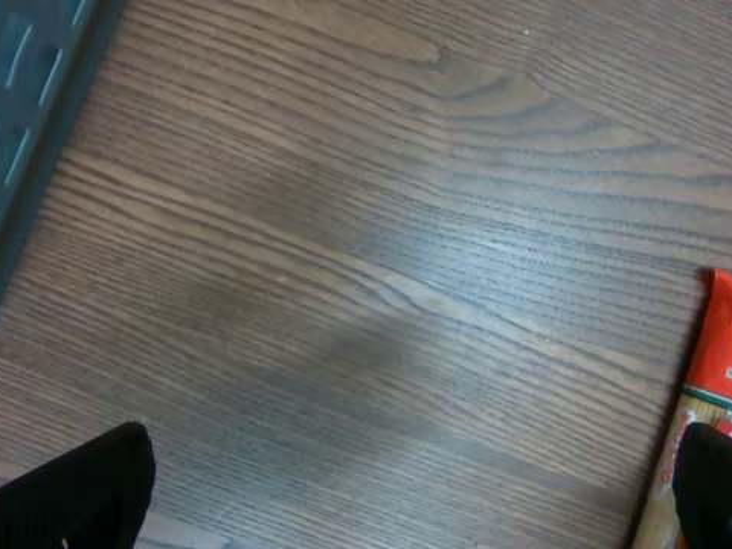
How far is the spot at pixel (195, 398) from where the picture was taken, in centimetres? Approximately 26.5 centimetres.
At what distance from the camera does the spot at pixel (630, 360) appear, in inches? The depth is 10.3 inches.
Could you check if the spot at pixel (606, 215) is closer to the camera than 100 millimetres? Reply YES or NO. NO
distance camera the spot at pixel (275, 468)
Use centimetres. About 26.4 centimetres.
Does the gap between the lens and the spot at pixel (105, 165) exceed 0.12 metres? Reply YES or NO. YES
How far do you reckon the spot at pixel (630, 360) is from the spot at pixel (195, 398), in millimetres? Straight line: 235 millimetres.
